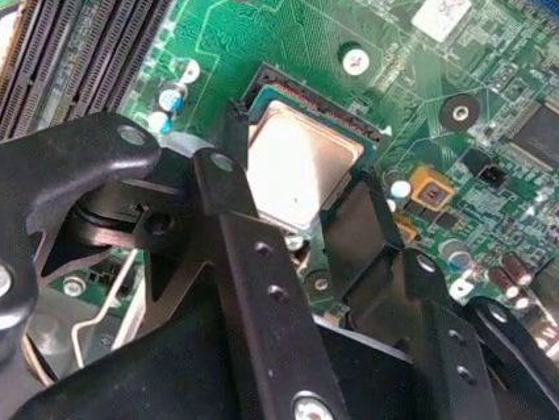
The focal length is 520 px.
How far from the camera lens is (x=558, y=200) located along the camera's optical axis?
17.6 cm

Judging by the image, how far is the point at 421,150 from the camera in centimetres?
16.4

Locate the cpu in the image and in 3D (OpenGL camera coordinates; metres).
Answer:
(297, 161), at (0.005, 0.014, -0.148)

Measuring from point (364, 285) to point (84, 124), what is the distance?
75mm

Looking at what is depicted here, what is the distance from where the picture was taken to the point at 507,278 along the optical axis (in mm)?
182

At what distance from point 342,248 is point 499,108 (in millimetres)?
65

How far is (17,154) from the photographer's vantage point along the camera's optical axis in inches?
3.29

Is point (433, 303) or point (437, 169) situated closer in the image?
point (433, 303)

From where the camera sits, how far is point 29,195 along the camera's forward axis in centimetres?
7.7

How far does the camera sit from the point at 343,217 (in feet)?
0.491

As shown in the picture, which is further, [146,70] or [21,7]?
[146,70]

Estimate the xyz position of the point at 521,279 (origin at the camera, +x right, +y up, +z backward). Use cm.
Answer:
(8.1, -2.3, -17.8)

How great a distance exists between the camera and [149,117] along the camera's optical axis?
0.475 ft

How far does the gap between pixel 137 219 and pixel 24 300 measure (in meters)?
0.044

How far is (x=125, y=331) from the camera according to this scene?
0.170m

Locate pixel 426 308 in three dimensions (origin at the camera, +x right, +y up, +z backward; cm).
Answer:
(2.8, -1.9, -10.2)

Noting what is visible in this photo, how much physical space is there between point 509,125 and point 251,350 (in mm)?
127
